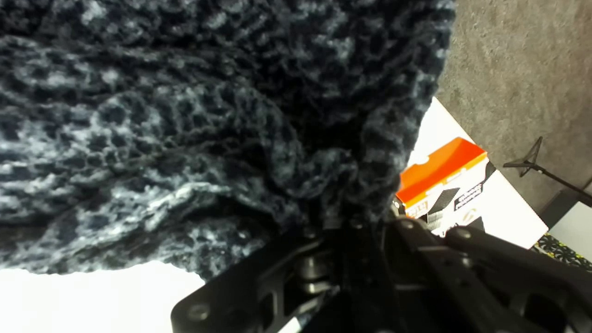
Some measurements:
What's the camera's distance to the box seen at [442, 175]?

roughly 52.9 centimetres

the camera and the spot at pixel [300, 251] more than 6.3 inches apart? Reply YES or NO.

NO

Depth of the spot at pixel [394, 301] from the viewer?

roughly 8.1 centimetres

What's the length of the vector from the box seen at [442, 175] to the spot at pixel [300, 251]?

roughly 47.4 centimetres

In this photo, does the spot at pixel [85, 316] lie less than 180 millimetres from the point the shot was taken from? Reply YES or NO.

NO

